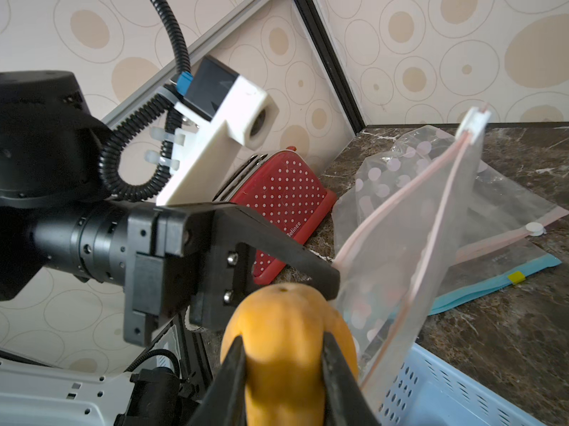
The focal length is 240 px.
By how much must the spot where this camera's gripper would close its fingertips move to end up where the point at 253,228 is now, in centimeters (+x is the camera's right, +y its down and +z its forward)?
(-1.8, -4.2, 4.1)

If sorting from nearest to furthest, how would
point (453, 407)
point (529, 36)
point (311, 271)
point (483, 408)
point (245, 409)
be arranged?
point (245, 409) → point (311, 271) → point (483, 408) → point (453, 407) → point (529, 36)

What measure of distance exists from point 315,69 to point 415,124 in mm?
314

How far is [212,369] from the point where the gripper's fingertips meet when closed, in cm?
48.0

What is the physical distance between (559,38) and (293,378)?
1.900ft

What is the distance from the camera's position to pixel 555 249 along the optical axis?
29.7 centimetres

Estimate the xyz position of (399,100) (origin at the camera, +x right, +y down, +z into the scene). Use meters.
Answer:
(0.305, -0.278, 0.629)

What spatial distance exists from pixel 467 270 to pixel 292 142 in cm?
51.9

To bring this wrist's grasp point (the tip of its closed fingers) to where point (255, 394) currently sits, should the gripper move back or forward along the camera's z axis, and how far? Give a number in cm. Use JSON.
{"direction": "back", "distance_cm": 2.1}

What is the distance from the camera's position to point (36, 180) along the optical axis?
0.409ft

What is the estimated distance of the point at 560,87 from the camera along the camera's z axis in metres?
0.39

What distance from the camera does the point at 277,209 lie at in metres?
0.50

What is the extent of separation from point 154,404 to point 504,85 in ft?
2.53

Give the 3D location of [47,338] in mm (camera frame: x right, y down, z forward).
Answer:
(-539, 266, 540)

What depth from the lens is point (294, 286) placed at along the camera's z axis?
0.10 meters

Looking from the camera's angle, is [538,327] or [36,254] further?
[538,327]

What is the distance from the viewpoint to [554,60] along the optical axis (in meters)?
0.38

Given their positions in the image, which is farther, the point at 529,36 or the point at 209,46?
the point at 209,46

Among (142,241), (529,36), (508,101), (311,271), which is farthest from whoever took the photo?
(508,101)

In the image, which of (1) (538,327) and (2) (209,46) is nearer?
(1) (538,327)

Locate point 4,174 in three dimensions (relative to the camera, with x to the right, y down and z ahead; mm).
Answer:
(-140, -18, 118)

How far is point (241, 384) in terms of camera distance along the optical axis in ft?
0.24

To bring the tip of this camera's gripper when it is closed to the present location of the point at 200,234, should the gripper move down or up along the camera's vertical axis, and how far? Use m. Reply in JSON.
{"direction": "up", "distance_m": 0.040}

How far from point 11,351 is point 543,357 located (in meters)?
0.91

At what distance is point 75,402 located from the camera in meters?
0.30

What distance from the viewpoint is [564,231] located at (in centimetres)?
30.2

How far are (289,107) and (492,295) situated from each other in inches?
23.23
